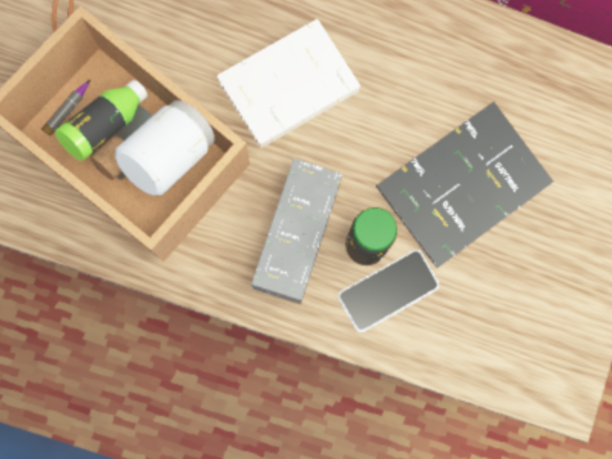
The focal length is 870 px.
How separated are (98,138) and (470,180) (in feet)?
1.82

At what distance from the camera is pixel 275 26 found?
4.630 feet

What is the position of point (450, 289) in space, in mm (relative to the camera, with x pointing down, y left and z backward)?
(93, -226, -1343)

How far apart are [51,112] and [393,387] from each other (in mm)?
968

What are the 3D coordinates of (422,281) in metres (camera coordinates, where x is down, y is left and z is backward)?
(0.081, -0.181, -1.336)

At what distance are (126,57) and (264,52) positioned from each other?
0.691ft

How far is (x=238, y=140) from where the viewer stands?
125.4 centimetres

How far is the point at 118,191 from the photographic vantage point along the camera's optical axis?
1357 millimetres

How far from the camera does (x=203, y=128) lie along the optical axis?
1242 mm

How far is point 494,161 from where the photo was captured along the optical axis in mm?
1366

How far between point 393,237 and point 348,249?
121 mm

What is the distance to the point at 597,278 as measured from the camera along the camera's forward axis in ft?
4.43

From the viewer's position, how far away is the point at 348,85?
1.37 meters

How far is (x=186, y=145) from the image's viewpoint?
4.016ft

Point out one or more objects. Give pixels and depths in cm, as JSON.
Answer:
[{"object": "cylinder", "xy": [108, 158], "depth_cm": 125.1}, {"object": "phone", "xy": [388, 290], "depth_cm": 133.2}, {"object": "marker", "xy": [65, 109], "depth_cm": 136.0}, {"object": "jar", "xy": [164, 148], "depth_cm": 120.7}]
